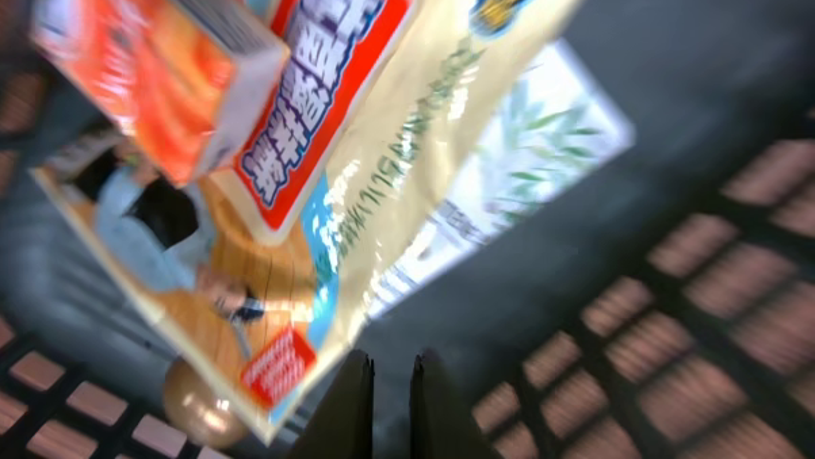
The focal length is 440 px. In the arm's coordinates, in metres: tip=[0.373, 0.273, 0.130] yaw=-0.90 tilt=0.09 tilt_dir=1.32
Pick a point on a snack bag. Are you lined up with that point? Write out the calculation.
Snack bag: at (160, 46)
Spot straight below the gripper: (394, 205)
Error right in the image ≈ -0.064 m
Error up in the image ≈ 0.065 m
Image right, in the arm's axes = (cos(yaw), sin(yaw)) = (cos(-0.90), sin(-0.90)) = (0.622, -0.783)
Image up, in the arm's axes = (-sin(yaw), cos(yaw)) = (0.783, 0.622)
Move = error right × image right + error up × image up = -0.064 × (0.622, -0.783) + 0.065 × (0.783, 0.622) = (0.011, 0.091) m
Goal = tip + move = (0.373, 0.273) + (0.011, 0.091) = (0.384, 0.364) m
Distance to move = √(0.011² + 0.091²) = 0.092 m
Lined up (within 0.02 m)? 0.092 ≥ 0.02, so no
